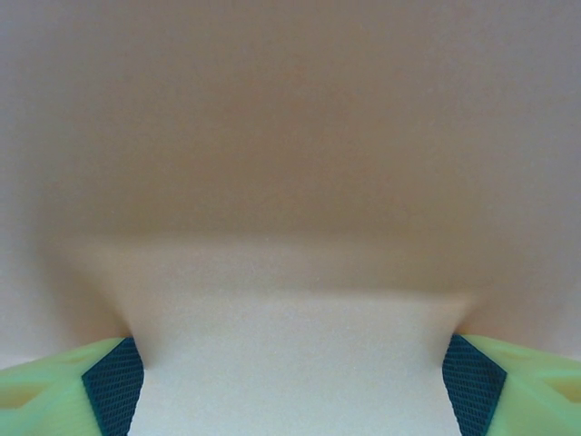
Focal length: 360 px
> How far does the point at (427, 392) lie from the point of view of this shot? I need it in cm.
roughly 9.8 centimeters
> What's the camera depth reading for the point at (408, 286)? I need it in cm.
roughly 7.9 centimeters
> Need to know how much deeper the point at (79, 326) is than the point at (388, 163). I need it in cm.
roughly 2.1 centimeters
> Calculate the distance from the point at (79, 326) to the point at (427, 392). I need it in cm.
roughly 9.3 centimeters
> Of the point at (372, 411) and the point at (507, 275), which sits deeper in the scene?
the point at (372, 411)
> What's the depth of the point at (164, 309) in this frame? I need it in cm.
roughly 8.3 centimeters
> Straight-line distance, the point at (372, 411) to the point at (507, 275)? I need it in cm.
roughly 5.5 centimeters
